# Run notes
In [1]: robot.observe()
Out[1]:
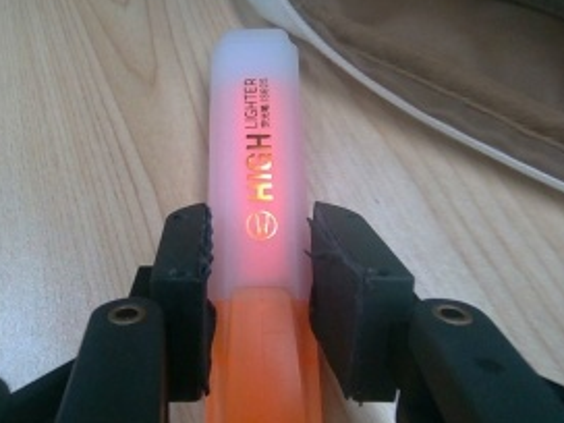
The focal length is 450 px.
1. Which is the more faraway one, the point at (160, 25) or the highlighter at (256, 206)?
The point at (160, 25) is the farther one.
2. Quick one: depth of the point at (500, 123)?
Around 13.0 cm.
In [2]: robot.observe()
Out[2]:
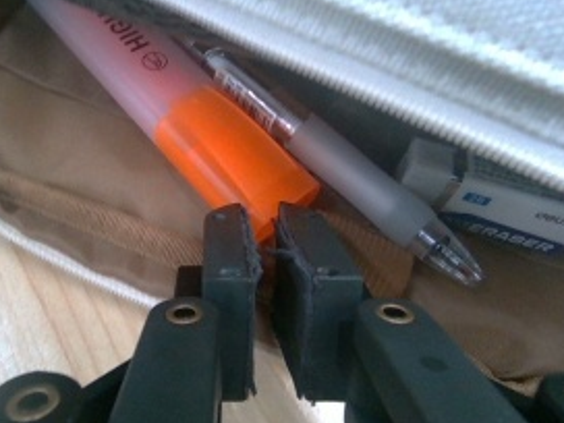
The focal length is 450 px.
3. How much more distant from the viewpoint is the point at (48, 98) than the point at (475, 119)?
By about 6.5 cm.
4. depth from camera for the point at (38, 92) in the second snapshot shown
I'd estimate 13.0 cm.
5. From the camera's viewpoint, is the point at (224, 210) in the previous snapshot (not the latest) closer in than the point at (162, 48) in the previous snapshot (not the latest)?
Yes
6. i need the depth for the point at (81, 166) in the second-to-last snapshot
The camera is 12.8 cm from the point at (81, 166) in the second-to-last snapshot.
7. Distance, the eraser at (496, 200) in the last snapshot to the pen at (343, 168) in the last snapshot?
It's about 3.0 cm.
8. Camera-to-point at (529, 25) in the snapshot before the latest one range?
The point at (529, 25) in the snapshot before the latest one sits about 14.1 cm away.
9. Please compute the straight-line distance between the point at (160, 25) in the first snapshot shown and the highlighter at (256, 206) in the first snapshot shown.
Approximately 9.4 cm.
